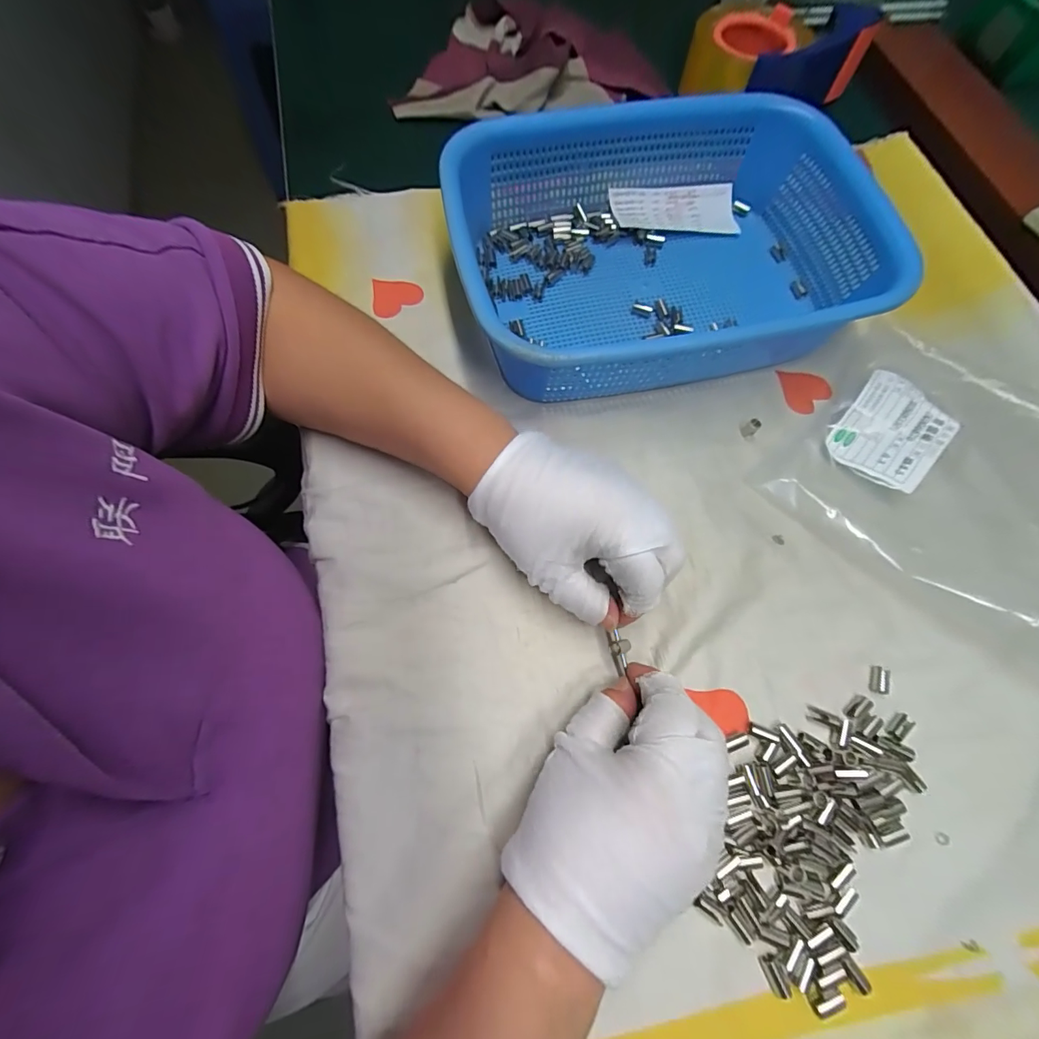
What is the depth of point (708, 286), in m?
0.29
